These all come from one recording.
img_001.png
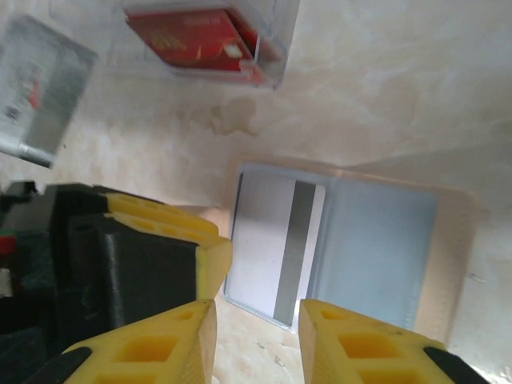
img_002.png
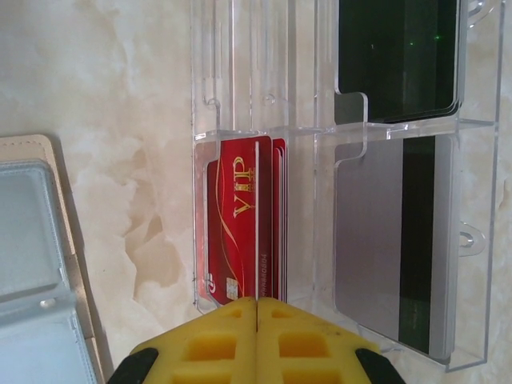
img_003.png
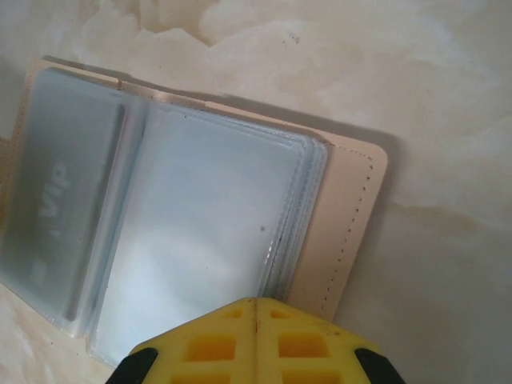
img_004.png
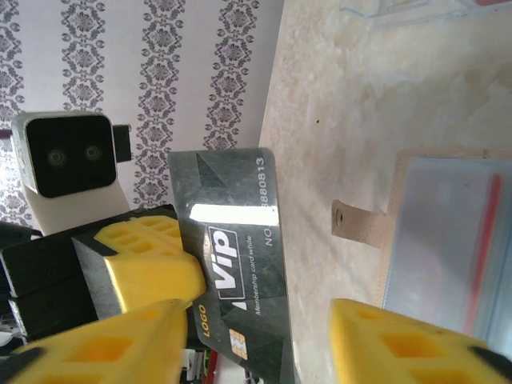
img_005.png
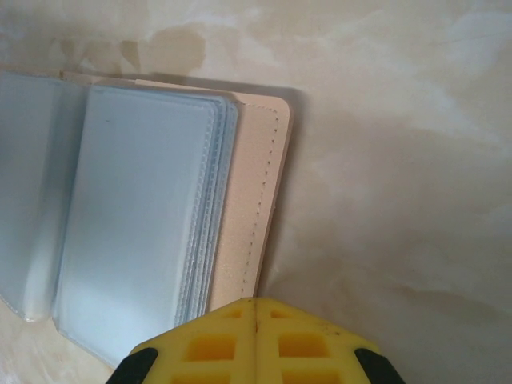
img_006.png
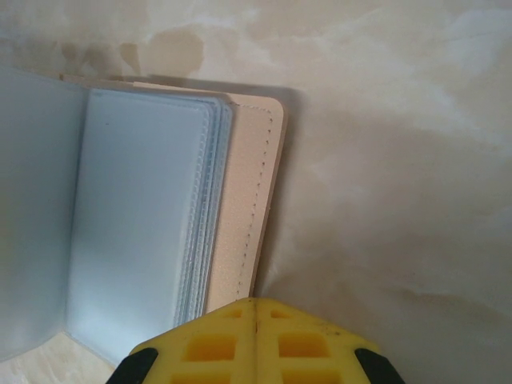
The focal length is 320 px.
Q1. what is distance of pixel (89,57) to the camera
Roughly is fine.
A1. 13 cm

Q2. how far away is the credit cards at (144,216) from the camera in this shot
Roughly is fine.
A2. 10 cm

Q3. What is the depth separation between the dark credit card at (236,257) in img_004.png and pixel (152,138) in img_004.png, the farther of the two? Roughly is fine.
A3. 52 cm

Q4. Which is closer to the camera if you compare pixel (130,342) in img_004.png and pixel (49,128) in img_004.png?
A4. Pixel (130,342) in img_004.png

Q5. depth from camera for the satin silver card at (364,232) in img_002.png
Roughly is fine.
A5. 14 cm

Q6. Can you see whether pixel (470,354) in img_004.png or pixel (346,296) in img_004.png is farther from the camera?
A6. Pixel (346,296) in img_004.png

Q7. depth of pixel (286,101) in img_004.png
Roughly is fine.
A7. 45 cm

